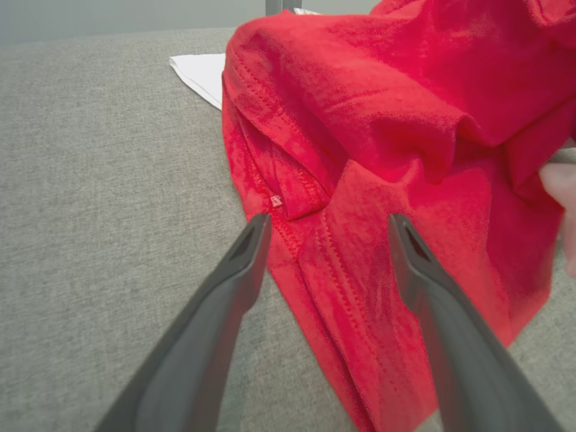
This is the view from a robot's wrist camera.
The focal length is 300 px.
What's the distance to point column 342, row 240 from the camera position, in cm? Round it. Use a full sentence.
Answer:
The depth of point column 342, row 240 is 12 centimetres.
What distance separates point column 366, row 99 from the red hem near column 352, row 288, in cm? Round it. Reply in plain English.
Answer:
Straight-line distance, point column 366, row 99 to the red hem near column 352, row 288: 8 centimetres.
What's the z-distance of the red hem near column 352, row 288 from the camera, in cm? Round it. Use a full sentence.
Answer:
Measured from the camera, the red hem near column 352, row 288 is 12 centimetres away.
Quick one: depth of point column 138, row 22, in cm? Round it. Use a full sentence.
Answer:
In camera coordinates, point column 138, row 22 has a depth of 50 centimetres.
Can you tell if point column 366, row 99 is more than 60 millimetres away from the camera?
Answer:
Yes
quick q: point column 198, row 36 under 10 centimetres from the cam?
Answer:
No
